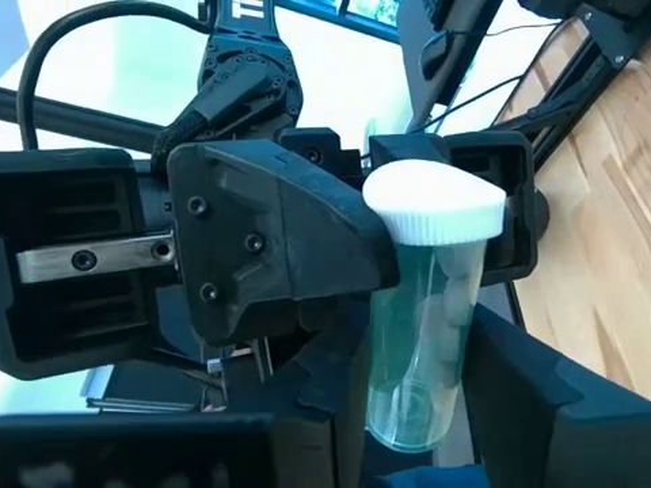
the spot at (598, 102)/the spot at (270, 259) farther from lens: The spot at (598, 102)
straight-line distance the spot at (411, 396) to the spot at (10, 256): 11.4 cm
measured depth of the spot at (10, 256): 13.0 cm
camera range to the spot at (518, 65): 71.8 cm
